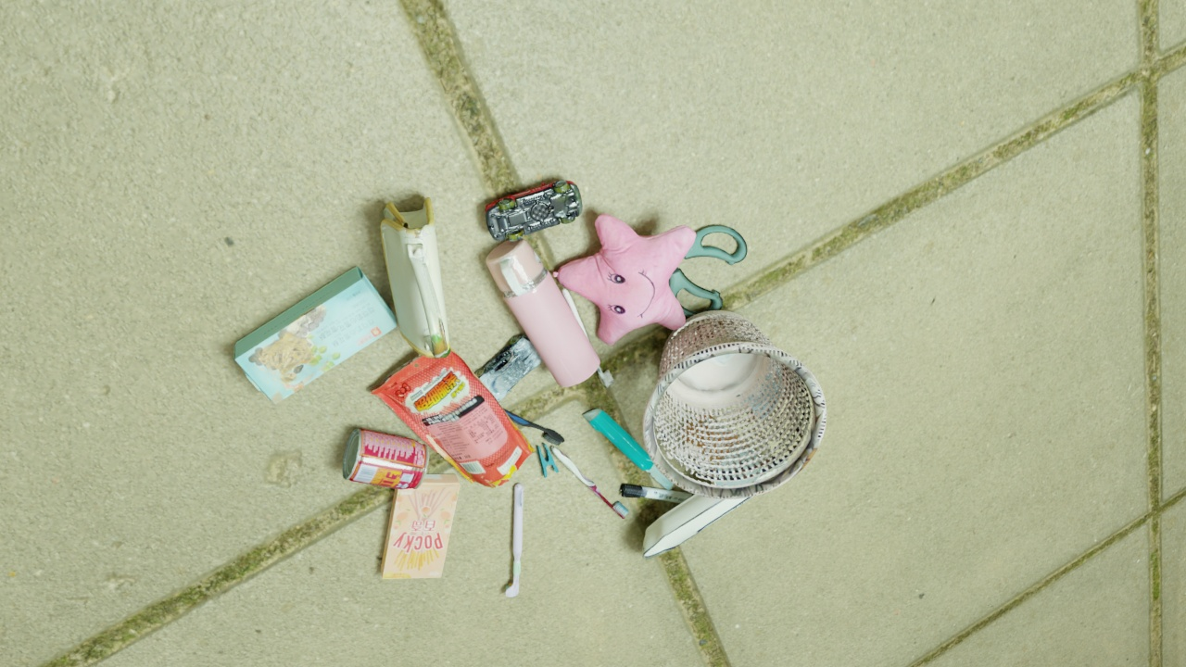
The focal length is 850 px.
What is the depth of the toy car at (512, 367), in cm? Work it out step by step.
Edge pixels: (486, 387), (532, 345)
Actual size across the line of sight ~ 8.2 cm
Apparent size = sqrt((532 - 486)**2 + (387 - 345)**2) = 62 px
Depth = focal length * actual size / apparent size = 850 * 8.2 / 62 = 112.4 cm
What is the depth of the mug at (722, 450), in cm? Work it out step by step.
Edge pixels: (696, 457), (762, 457)
Actual size across the line of sight ~ 9.6 cm
Apparent size = 762 - 696 = 66 px
Depth = focal length * actual size / apparent size = 850 * 9.6 / 66 = 123.6 cm
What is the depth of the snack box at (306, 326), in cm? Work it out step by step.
Edge pixels: (247, 379), (379, 294)
Actual size across the line of sight ~ 18.4 cm
Apparent size = sqrt((379 - 247)**2 + (379 - 294)**2) = 157 px
Depth = focal length * actual size / apparent size = 850 * 18.4 / 157 = 99.6 cm
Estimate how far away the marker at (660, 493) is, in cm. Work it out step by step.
Edge pixels: (619, 487), (692, 496)
Actual size across the line of sight ~ 11.1 cm
Apparent size = sqrt((692 - 619)**2 + (496 - 487)**2) = 74 px
Depth = focal length * actual size / apparent size = 850 * 11.1 / 74 = 127.5 cm
